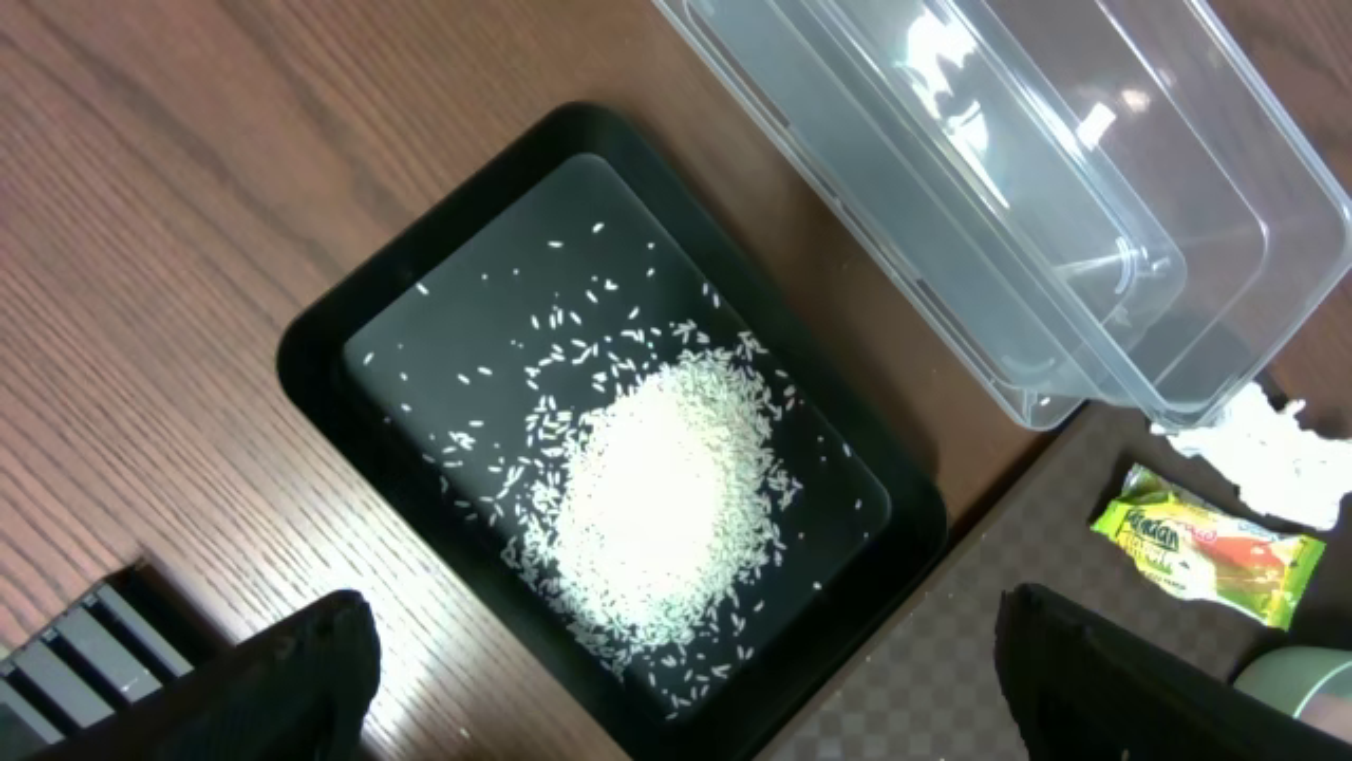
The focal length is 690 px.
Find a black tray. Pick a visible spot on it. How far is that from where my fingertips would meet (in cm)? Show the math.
Where the fingertips would meet: pixel (675, 624), depth ≈ 9.5 cm
Black tray: pixel (429, 309), depth ≈ 32.6 cm
Forward = object depth − fingertip depth = 32.6 − 9.5 = 23.1 cm
Right of the fingertips ≈ -11.9 cm
Down from the fingertips ≈ -6.8 cm
Straight-line distance = √(forward² + right² + down²) = √(23.1² + (-11.9)² + (-6.8)²) = 26.9 cm
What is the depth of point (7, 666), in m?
0.291
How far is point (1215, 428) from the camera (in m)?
0.377
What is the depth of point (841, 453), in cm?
35.7
